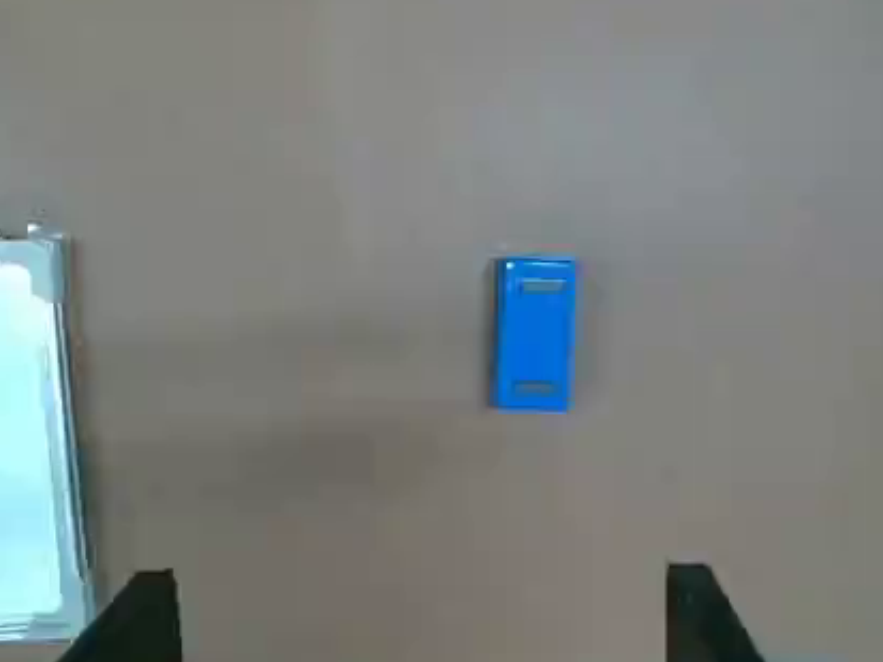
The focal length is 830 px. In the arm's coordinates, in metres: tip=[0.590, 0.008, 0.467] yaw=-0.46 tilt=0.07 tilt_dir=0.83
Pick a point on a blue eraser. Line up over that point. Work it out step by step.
Blue eraser: pixel (537, 289)
Where the gripper would land: (454, 324)
Offset right in the image ~ 0.058 m
Offset up in the image ~ 0.028 m
Image right, in the arm's axes = (cos(yaw), sin(yaw)) = (cos(-0.46), sin(-0.46)) = (0.896, -0.444)
Image up, in the arm's axes = (-sin(yaw), cos(yaw)) = (0.444, 0.896)
Move = offset right * image right + offset up * image up = 0.058 * (0.896, -0.444) + 0.028 * (0.444, 0.896) = (0.064, -0.001) m
Goal = tip + move = (0.590, 0.008) + (0.064, -0.001) = (0.654, 0.007) m
Length of the move = sqrt(0.064**2 + (-0.001)**2) = 0.064 m
Lined up already (within 0.02 m)? 0.064 >= 0.02, so no
